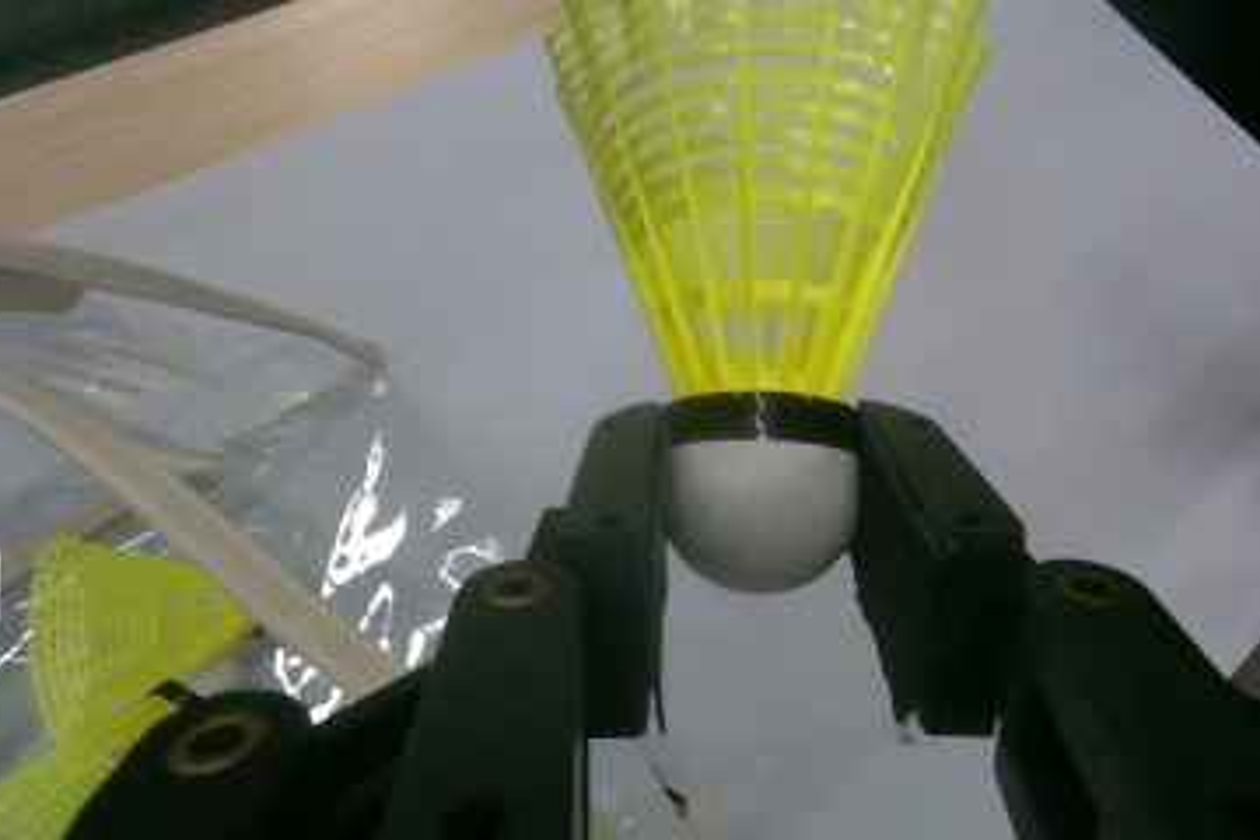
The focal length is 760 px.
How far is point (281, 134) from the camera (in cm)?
38.5
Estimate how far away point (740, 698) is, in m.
0.328
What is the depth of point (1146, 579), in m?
0.384
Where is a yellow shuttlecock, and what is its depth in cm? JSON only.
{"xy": [131, 621], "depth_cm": 25.9}
